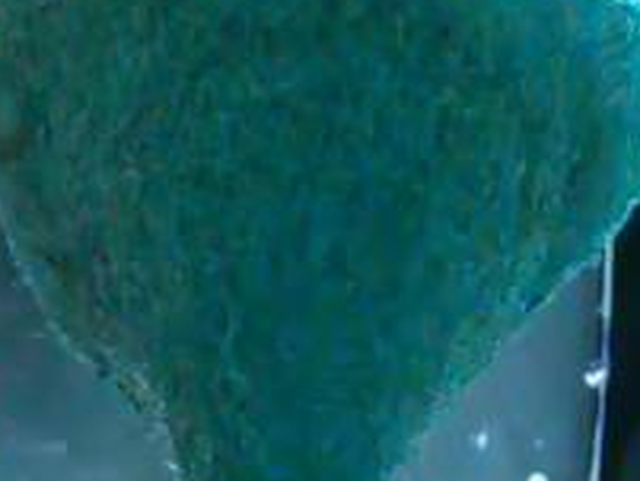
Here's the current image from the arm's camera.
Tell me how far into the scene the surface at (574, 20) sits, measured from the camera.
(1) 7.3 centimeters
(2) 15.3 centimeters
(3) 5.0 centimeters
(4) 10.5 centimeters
(1)
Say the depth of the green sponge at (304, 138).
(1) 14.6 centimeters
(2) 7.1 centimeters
(2)
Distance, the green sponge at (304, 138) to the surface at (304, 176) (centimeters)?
0.3 centimeters
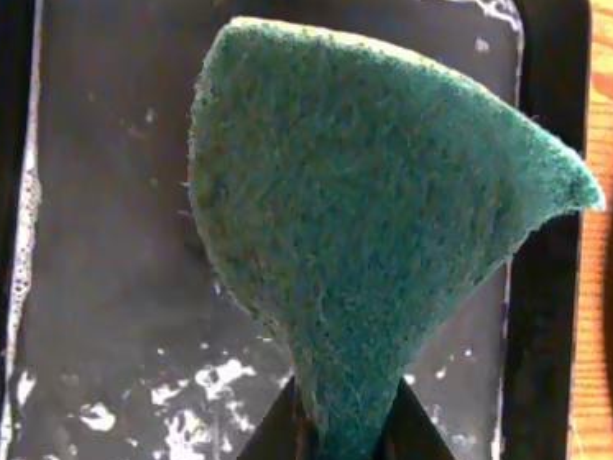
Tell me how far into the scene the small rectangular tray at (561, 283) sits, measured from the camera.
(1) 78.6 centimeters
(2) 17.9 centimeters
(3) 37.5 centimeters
(2)
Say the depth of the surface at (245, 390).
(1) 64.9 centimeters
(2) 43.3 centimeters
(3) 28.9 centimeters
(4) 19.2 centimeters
(4)
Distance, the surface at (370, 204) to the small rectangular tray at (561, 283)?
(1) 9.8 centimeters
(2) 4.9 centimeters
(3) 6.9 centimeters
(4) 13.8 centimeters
(4)
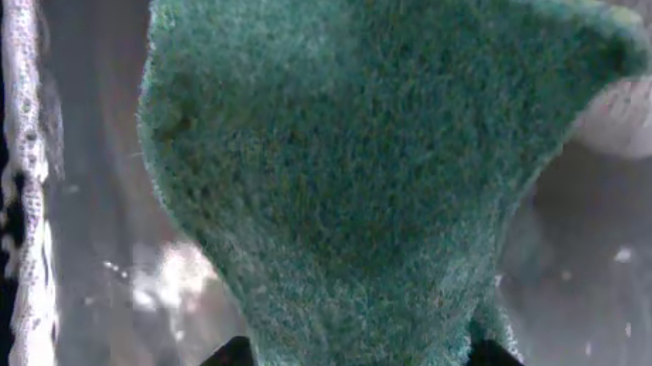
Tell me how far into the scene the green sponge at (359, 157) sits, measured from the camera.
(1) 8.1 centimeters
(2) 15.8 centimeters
(1)
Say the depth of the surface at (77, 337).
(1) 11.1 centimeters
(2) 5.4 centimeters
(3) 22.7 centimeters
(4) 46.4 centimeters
(1)
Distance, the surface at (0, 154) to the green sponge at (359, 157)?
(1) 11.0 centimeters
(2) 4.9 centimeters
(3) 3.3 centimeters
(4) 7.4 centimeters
(4)
